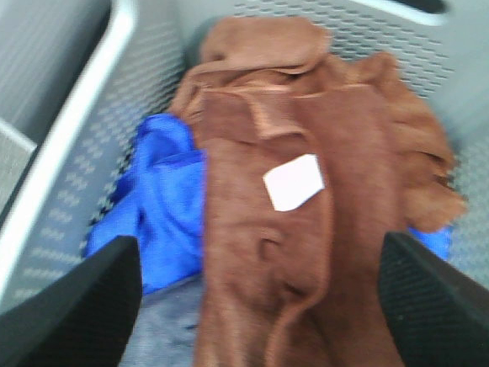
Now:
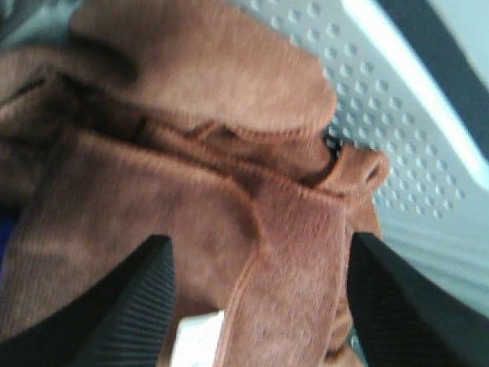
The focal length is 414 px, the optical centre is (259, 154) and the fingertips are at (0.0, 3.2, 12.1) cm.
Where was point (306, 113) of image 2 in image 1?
[311, 41]
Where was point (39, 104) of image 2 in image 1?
[205, 94]
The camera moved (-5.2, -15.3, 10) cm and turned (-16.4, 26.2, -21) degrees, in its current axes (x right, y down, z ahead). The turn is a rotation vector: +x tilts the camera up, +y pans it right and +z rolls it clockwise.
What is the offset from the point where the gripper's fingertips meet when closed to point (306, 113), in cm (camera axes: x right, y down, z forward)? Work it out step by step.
Same point in image 1: (311, 41)
Lens distortion: small
Corrected for the turn = (311, 41) rotated by (16.4, -26.2, 21) degrees = (183, -111)
Parallax in y = -111 - 113 = -224 px
Pixels from centre = -111 - 154 = -265 px
Depth = (focal length * move down - pixels from centre * move ahead) / parallax = (414 * (-15.3) - (-265) * 10) / (-224) = (-6334.2 - (-2650)) / (-224) = -3684.2 / (-224) = 16.4 cm
Right of the camera = (x - centre x) * depth / focal length = (306 - 259) * 16.4 / 414 = 1.9 cm
Down from the camera = (y - centre y) * depth / focal length = (113 - 154) * 16.4 / 414 = -1.6 cm
From the fingertips = (right, down, depth) - fingertips = (1.9, -1.6, 16.4) - (0.0, 3.2, 12.1) = (1.9, -4.8, 4.3) cm
Is that point where the fingertips would close? no
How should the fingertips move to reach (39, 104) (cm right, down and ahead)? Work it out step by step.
Same point in image 1: (205, 94)
Lens distortion: small
Corrected for the turn = (205, 94) rotated by (16.4, -26.2, 21) degrees = (31, -122)
Parallax in y = -122 - 104 = -226 px
Pixels from centre = -122 - 154 = -276 px
Depth = (focal length * move down - pixels from centre * move ahead) / parallax = (414 * (-15.3) - (-276) * 10) / (-226) = (-6334.2 - (-2760)) / (-226) = -3574.2 / (-226) = 15.8 cm
Right of the camera = (x - centre x) * depth / focal length = (39 - 259) * 15.8 / 414 = -8.4 cm
Down from the camera = (y - centre y) * depth / focal length = (104 - 154) * 15.8 / 414 = -1.9 cm
From the fingertips = (right, down, depth) - fingertips = (-8.4, -1.9, 15.8) - (0.0, 3.2, 12.1) = (-8.4, -5.1, 3.7) cm
Is that point where the fingertips would close? no
